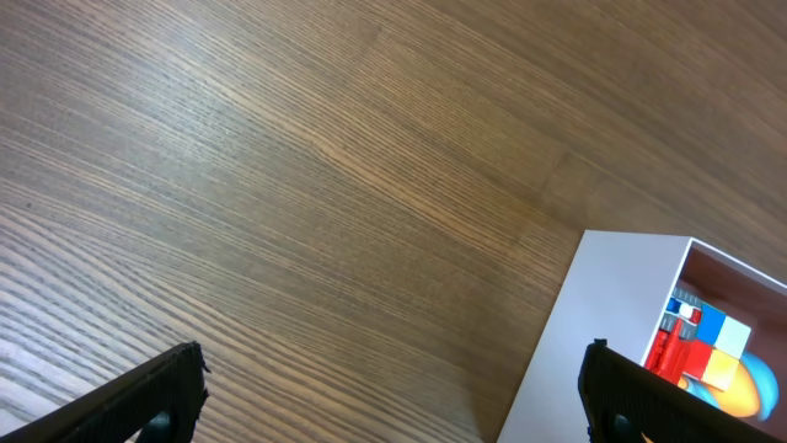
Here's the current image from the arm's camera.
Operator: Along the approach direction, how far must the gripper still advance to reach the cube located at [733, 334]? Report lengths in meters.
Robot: ~0.140 meters
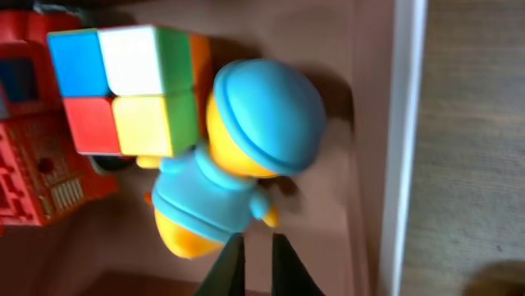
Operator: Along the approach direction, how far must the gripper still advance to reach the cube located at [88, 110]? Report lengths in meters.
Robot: ~0.028 meters
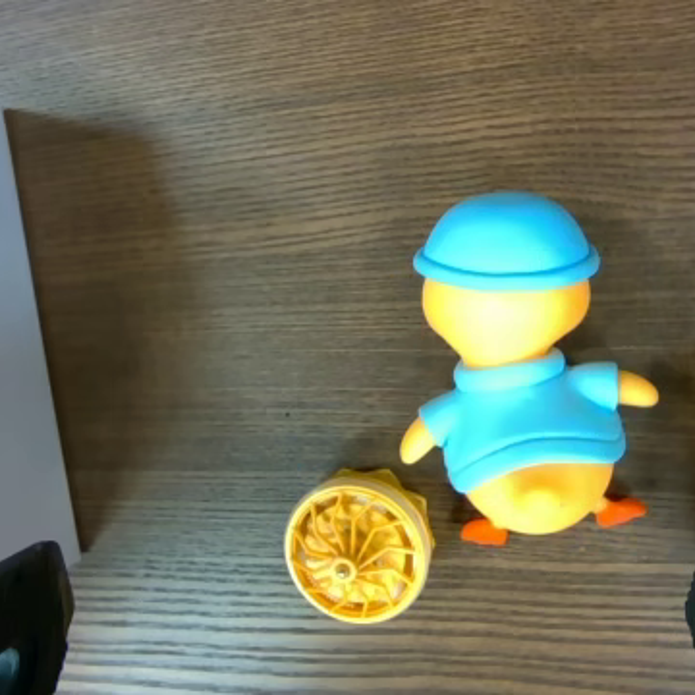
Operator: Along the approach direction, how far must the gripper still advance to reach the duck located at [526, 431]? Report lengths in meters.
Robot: ~0.079 meters
